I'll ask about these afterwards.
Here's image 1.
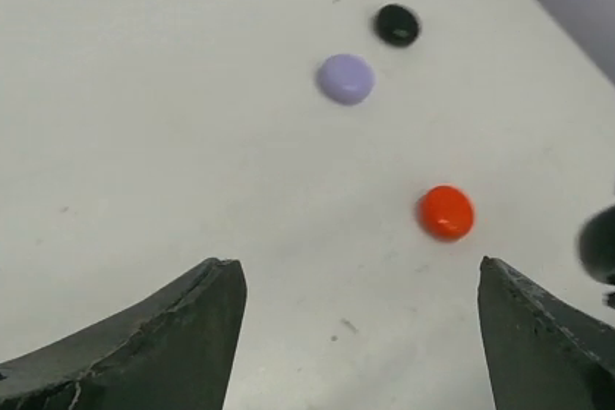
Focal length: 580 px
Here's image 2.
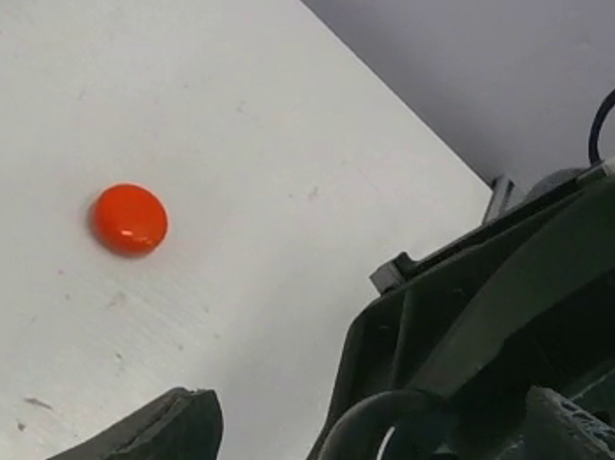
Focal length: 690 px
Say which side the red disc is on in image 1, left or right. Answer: Right.
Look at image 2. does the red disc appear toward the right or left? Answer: Left.
